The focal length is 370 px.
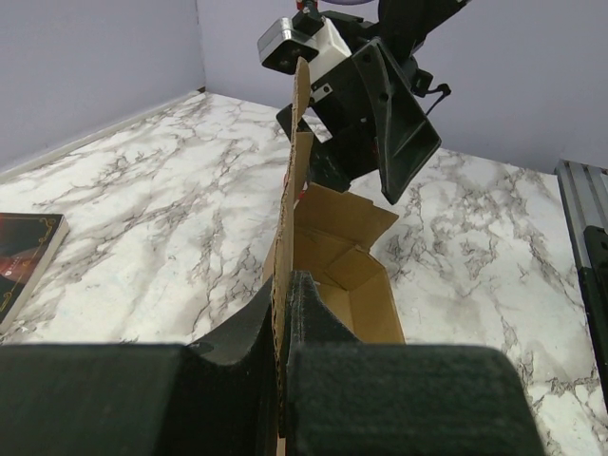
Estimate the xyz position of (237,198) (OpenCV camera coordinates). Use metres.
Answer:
(-0.093, -0.046, 0.496)

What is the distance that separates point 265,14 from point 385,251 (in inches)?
21.89

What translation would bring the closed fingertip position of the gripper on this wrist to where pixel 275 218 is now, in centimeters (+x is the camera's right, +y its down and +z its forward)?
(-3.3, -3.6, 31.7)

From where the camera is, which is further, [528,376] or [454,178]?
[454,178]

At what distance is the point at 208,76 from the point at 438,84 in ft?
1.649

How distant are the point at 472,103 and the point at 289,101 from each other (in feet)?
1.195

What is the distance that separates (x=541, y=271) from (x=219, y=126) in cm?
54.7

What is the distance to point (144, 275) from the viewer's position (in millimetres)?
374

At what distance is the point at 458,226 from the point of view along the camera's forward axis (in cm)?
48.3

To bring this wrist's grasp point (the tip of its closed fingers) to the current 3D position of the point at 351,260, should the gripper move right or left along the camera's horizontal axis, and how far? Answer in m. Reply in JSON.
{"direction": "right", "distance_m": 0.048}

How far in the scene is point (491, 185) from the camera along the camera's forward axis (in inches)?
22.67

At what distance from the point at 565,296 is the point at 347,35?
35.8cm

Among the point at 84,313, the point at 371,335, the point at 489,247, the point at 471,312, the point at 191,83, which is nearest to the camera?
the point at 371,335

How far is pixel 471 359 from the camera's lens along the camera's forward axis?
0.108 ft

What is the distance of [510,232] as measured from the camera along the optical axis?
48.2 centimetres

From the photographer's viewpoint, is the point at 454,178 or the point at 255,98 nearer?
the point at 454,178

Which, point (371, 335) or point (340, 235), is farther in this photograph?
point (340, 235)

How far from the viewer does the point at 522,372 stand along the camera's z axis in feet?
1.047

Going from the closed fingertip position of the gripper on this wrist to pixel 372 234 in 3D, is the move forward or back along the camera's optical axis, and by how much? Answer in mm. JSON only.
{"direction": "forward", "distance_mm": 179}

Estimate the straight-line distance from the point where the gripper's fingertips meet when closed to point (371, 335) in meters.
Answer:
0.186

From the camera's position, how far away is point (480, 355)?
0.109 feet

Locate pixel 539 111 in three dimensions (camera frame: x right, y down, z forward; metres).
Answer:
(0.391, -0.205, 0.622)

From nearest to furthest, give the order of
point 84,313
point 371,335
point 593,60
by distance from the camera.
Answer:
point 371,335 → point 84,313 → point 593,60

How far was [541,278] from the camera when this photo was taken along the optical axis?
0.417 metres

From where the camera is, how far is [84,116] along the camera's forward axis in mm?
604

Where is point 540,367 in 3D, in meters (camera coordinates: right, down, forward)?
(0.205, 0.118, 0.325)

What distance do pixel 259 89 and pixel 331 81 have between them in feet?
1.747
